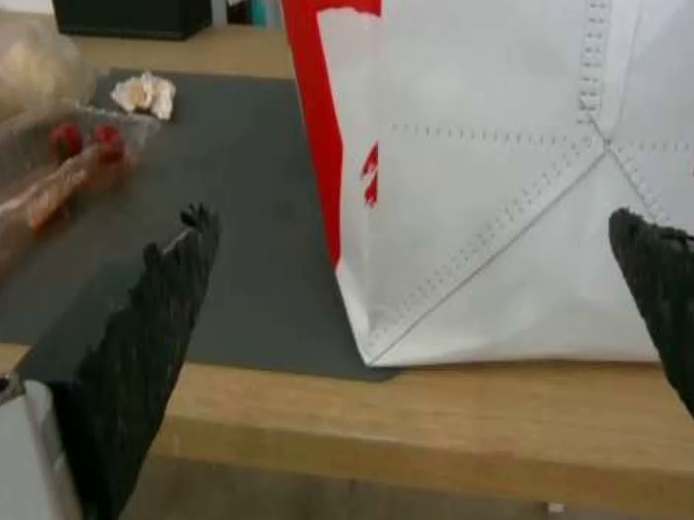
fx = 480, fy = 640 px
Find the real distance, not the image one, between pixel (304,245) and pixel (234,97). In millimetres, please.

Straight line: 267 mm.

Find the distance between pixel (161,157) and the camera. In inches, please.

I'd say 16.9 in.

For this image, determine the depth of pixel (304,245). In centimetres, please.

Its depth is about 33.5 cm.

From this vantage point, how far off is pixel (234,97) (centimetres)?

It's 54.5 cm away.

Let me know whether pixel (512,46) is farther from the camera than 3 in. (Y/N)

Y

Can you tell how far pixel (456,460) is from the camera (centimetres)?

It's about 22.1 cm away.

